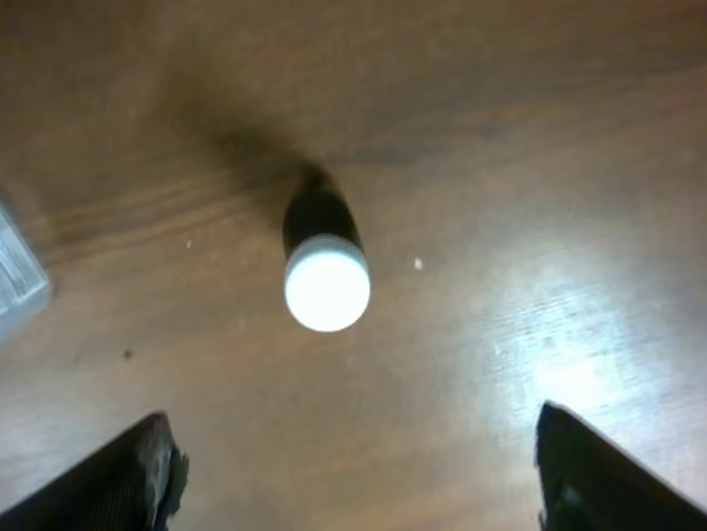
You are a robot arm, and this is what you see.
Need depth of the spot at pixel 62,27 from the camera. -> 0.231 m
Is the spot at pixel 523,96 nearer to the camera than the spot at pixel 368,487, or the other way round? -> The spot at pixel 523,96
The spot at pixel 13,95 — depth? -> 0.238 m
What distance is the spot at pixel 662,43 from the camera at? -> 0.254 m
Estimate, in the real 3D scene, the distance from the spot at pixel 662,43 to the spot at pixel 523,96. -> 0.076 m
